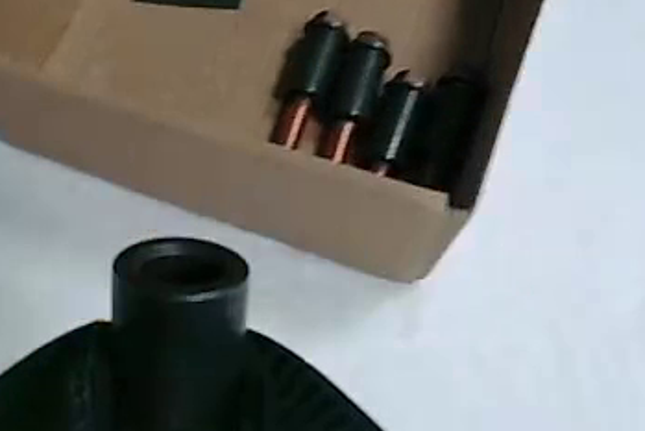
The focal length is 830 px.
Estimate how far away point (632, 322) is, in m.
0.304
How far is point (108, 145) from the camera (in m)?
0.316
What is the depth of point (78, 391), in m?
0.125
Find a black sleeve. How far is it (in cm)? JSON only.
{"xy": [178, 322], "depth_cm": 12.4}
